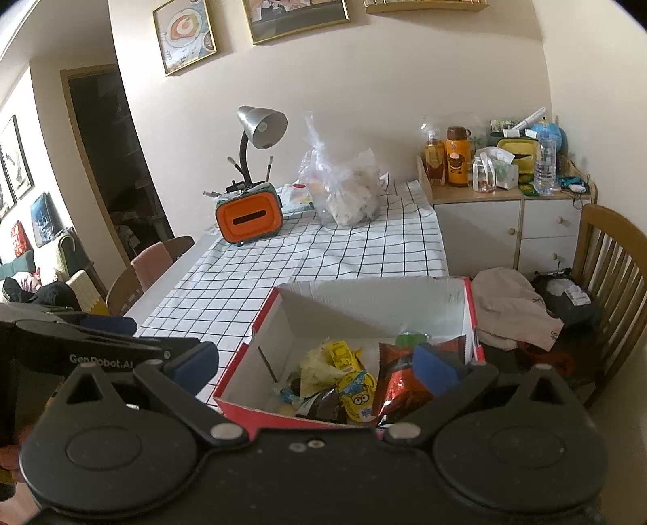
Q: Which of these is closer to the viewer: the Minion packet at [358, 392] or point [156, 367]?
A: point [156, 367]
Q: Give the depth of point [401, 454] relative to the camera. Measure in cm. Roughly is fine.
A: 5
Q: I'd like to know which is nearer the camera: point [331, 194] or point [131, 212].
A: point [331, 194]
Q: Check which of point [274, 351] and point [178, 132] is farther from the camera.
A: point [178, 132]
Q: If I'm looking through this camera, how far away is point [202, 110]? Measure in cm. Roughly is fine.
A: 111
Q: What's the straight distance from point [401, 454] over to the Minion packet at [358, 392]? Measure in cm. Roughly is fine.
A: 33
